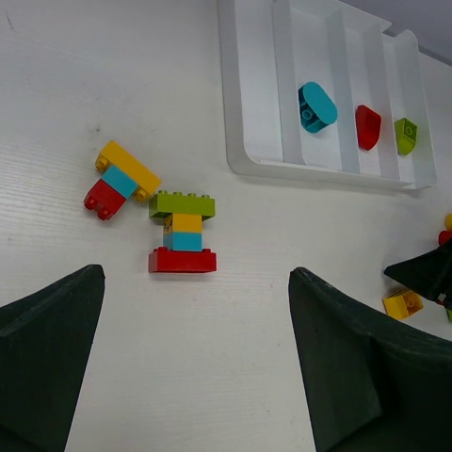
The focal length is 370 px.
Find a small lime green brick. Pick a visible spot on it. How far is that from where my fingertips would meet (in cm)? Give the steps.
Where the fingertips would meet: at (193, 273), depth ≈ 14.9 cm
Small lime green brick: at (406, 131), depth ≈ 55.8 cm
Ahead = object depth − fingertip depth = 55.8 − 14.9 = 40.9 cm
Right of the fingertips ≈ 31.0 cm
Down from the fingertips ≈ -17.1 cm
Straight-line distance = √(ahead² + right² + down²) = √(40.9² + 31.0² + (-17.1)²) = 54.1 cm
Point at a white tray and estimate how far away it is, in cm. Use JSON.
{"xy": [327, 42], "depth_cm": 54.4}
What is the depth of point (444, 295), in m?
0.438
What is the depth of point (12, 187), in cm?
33.6
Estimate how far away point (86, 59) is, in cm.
38.6
